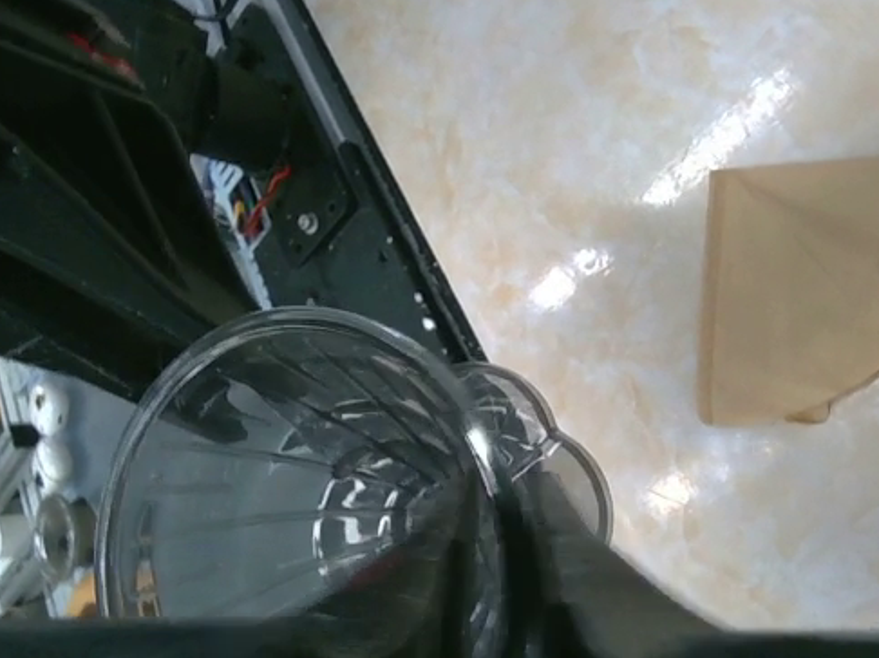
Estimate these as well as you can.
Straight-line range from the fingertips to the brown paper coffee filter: 20 centimeters.
